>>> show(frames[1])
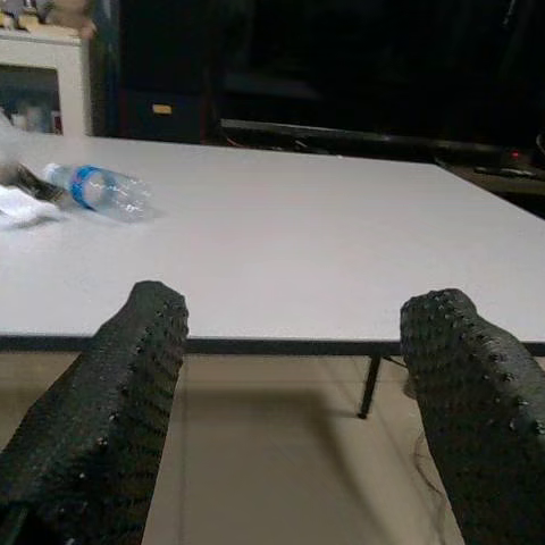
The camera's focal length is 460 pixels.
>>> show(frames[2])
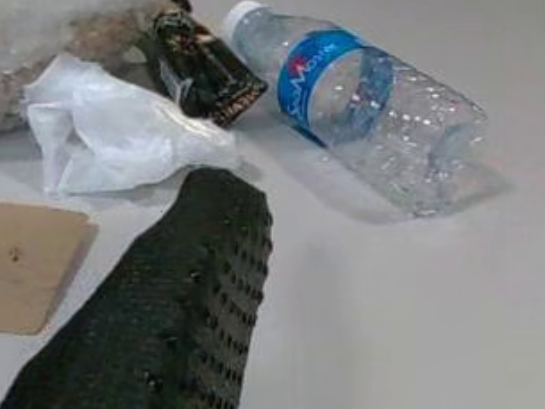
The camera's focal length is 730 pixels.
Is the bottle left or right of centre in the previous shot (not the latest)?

left

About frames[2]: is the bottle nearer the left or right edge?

right

